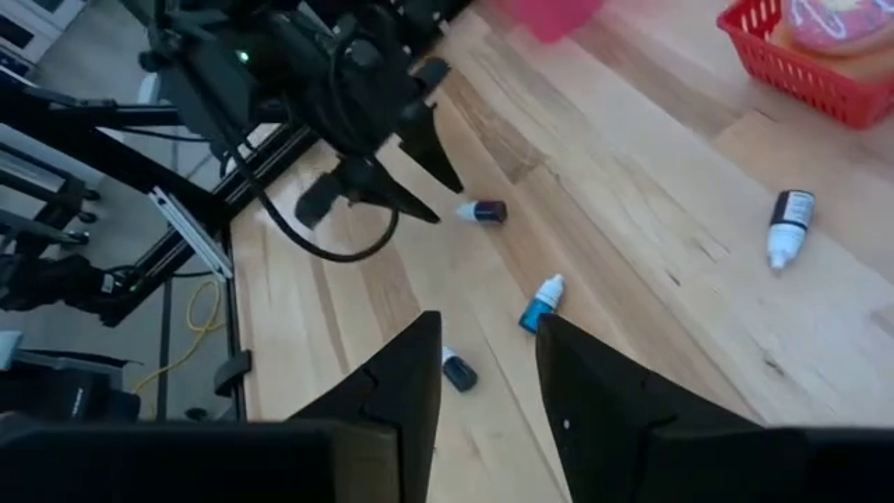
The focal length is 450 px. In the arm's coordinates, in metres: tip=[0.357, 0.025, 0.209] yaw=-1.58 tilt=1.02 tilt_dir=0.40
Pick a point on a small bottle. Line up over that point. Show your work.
Small bottle: at (545, 301)
Spot straight below the gripper: (663, 447)
Error right in the image ≈ -0.056 m
Error up in the image ≈ 0.102 m
Image right, in the arm's axes = (cos(yaw), sin(yaw)) = (cos(-1.58), sin(-1.58)) = (-0.009, -1.000)
Image up, in the arm's axes = (-sin(yaw), cos(yaw)) = (1.000, -0.009)
Move = error right * image right + error up * image up = -0.056 * (-0.009, -1.000) + 0.102 * (1.000, -0.009) = (0.103, 0.055) m
New position = tip + move = (0.357, 0.025) + (0.103, 0.055) = (0.460, 0.080) m
Length of the move = sqrt(0.103^2 + 0.055^2) = 0.117 m
Lined up before moving (within 0.02 m)? 0.117 >= 0.02, so no
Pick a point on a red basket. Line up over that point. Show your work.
Red basket: at (852, 99)
Spot straight below the gripper: (663, 447)
Error right in the image ≈ 0.149 m
Error up in the image ≈ 0.172 m
Image right, in the arm's axes = (cos(yaw), sin(yaw)) = (cos(-1.58), sin(-1.58)) = (-0.009, -1.000)
Image up, in the arm's axes = (-sin(yaw), cos(yaw)) = (1.000, -0.009)
Move = error right * image right + error up * image up = 0.149 * (-0.009, -1.000) + 0.172 * (1.000, -0.009) = (0.171, -0.151) m
New position = tip + move = (0.357, 0.025) + (0.171, -0.151) = (0.528, -0.126) m
Length of the move = sqrt(0.171^2 + (-0.151)^2) = 0.228 m
Lined up before moving (within 0.02 m)? 0.228 >= 0.02, so no
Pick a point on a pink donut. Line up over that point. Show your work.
Pink donut: at (840, 27)
Spot straight below the gripper: (663, 447)
Error right in the image ≈ 0.152 m
Error up in the image ≈ 0.203 m
Image right, in the arm's axes = (cos(yaw), sin(yaw)) = (cos(-1.58), sin(-1.58)) = (-0.009, -1.000)
Image up, in the arm's axes = (-sin(yaw), cos(yaw)) = (1.000, -0.009)
Move = error right * image right + error up * image up = 0.152 * (-0.009, -1.000) + 0.203 * (1.000, -0.009) = (0.202, -0.154) m
New position = tip + move = (0.357, 0.025) + (0.202, -0.154) = (0.559, -0.129) m
Length of the move = sqrt(0.202^2 + (-0.154)^2) = 0.254 m
Lined up before moving (within 0.02 m)? 0.254 >= 0.02, so no
